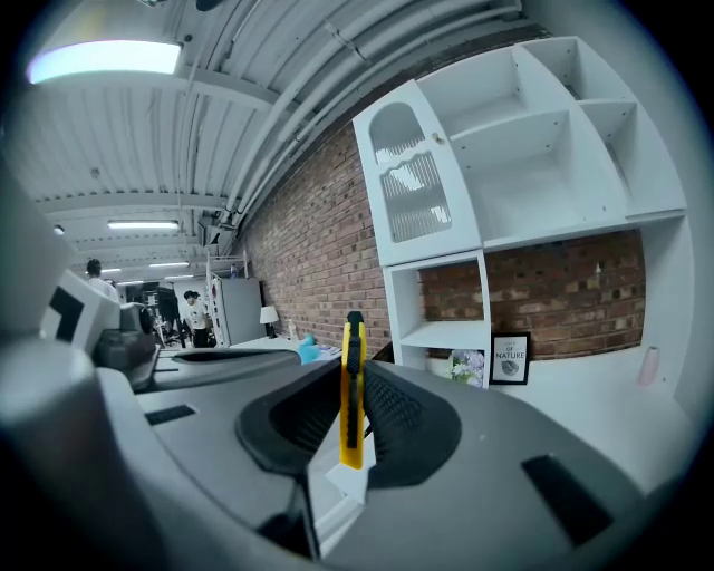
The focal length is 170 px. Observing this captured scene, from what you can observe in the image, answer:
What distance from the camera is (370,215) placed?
36.25 inches

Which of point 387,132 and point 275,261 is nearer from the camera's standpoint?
point 387,132

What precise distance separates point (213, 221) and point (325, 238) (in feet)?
9.299

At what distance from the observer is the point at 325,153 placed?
1.137 meters

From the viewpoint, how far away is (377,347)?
0.969 metres

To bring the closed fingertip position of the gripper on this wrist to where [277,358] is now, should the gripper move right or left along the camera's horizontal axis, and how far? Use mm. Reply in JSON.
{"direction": "left", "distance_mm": 46}

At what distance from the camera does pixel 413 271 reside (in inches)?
26.52

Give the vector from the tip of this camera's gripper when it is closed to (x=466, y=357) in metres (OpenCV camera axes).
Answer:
(0.324, 0.166, 0.298)

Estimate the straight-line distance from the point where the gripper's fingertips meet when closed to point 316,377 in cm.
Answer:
2.6

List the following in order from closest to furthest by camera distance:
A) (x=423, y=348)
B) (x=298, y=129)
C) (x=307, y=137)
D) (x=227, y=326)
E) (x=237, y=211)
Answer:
(x=423, y=348) → (x=298, y=129) → (x=307, y=137) → (x=227, y=326) → (x=237, y=211)

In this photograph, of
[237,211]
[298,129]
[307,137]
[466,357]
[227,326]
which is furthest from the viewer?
[237,211]

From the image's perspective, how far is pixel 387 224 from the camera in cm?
50.6

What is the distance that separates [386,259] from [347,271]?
0.577 m

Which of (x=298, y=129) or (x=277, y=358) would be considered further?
(x=298, y=129)

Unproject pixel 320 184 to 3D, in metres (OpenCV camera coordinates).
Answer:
(-0.267, -0.744, 1.191)

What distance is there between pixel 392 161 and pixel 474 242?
0.356 m

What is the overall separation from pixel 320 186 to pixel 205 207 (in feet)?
7.282

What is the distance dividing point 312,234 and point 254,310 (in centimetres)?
141.1

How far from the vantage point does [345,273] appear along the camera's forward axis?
3.577 ft

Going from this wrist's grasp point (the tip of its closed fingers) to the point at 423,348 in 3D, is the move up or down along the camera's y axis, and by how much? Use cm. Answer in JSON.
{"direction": "down", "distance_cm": 24.5}

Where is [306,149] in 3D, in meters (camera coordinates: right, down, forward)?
(-0.455, -1.217, 1.308)

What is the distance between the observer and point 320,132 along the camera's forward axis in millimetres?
1163

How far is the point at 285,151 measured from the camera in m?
1.256

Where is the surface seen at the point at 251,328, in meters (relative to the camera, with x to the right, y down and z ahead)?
(-1.317, 0.609, 1.909)

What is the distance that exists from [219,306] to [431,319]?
222.4 cm

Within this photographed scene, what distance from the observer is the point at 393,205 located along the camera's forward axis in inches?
19.54

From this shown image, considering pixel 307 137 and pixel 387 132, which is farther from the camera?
pixel 307 137
